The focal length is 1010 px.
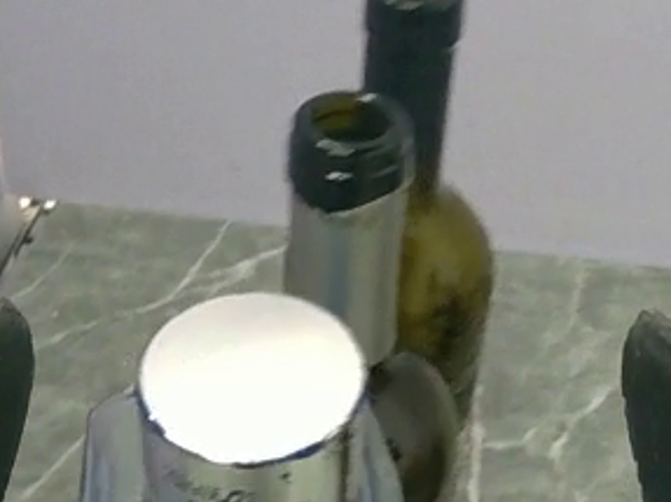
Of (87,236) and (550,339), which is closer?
(550,339)

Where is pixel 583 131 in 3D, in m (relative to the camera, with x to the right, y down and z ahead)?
(0.147, -0.071, 0.592)

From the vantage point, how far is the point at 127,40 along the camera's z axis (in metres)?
0.596

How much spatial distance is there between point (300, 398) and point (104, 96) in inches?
20.12

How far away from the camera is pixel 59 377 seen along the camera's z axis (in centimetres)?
55.2

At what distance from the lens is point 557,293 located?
0.614m

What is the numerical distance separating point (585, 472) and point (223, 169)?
0.288m

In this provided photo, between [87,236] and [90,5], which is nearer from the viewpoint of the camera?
[90,5]

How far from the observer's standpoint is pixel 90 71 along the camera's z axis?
0.613 m

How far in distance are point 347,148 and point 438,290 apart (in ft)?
0.399

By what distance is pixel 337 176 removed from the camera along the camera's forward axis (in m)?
0.225

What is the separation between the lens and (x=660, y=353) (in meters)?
0.130

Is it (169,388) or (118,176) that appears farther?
(118,176)

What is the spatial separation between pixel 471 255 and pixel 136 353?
0.278 m

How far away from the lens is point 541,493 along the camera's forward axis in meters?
0.504

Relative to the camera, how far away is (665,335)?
0.130 m

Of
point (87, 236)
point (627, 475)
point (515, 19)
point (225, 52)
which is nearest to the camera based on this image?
point (627, 475)

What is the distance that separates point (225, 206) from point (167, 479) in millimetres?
521

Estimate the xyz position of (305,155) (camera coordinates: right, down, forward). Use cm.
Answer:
(-0.7, -2.2, 22.7)

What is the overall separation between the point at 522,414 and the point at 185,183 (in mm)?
261

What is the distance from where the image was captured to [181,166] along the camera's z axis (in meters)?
0.647

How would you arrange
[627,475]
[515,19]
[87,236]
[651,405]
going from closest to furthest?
[651,405] < [627,475] < [515,19] < [87,236]

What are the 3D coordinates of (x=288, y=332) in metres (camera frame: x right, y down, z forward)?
(-0.007, 0.012, 0.152)
